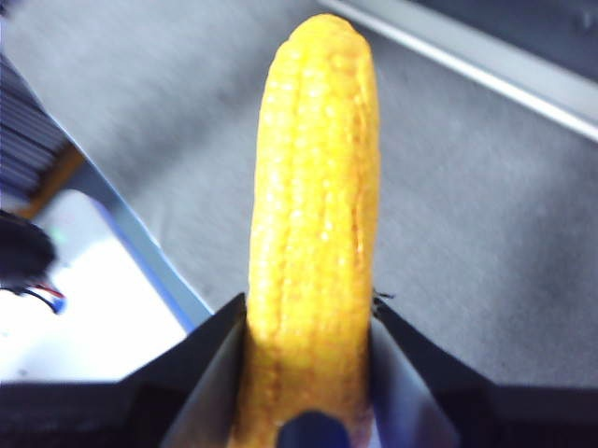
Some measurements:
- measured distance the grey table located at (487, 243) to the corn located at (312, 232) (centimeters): 22.8
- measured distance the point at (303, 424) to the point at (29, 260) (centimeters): 39.8
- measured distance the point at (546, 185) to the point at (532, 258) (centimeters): 5.3
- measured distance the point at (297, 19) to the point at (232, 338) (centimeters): 39.0
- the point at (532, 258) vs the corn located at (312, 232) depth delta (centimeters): 17.9
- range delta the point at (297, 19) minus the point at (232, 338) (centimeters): 31.5
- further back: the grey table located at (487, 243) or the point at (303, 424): grey table located at (487, 243)
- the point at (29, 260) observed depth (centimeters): 39.6
